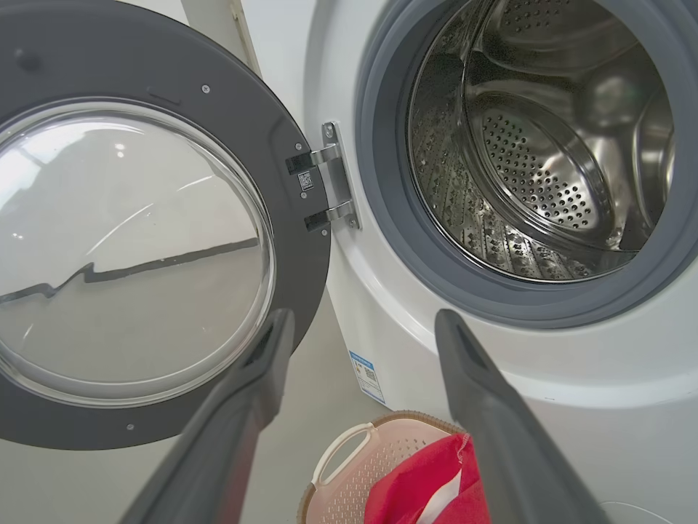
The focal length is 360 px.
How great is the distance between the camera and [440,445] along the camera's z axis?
408 mm

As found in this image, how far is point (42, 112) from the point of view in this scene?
286mm

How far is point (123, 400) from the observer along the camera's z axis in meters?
0.372

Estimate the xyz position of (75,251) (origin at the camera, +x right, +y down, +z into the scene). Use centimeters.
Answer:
(-24.5, -0.9, 31.7)

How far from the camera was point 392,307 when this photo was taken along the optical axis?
476mm

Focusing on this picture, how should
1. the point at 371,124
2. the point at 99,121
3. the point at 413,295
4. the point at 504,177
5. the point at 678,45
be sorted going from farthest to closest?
the point at 504,177, the point at 413,295, the point at 371,124, the point at 99,121, the point at 678,45

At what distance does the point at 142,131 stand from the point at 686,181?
1.352 feet

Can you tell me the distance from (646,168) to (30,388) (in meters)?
0.724

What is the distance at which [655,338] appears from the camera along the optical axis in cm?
26.5

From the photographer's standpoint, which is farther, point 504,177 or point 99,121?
point 504,177

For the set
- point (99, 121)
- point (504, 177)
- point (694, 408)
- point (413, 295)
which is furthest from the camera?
point (504, 177)

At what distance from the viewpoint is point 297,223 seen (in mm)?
419

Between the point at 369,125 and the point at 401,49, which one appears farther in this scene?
the point at 369,125

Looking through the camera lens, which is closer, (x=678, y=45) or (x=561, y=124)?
(x=678, y=45)

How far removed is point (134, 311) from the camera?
354 millimetres

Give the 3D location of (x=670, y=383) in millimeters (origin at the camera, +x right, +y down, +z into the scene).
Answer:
(246, 93, 263)

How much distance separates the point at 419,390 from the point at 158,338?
351 mm

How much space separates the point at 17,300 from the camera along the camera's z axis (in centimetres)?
30.4

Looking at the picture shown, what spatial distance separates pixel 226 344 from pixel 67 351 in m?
0.148

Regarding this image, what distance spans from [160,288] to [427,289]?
293 mm

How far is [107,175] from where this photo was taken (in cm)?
31.6

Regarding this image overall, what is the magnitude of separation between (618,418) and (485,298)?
0.152 metres

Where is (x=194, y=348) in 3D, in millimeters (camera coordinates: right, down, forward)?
(-171, 96, 395)
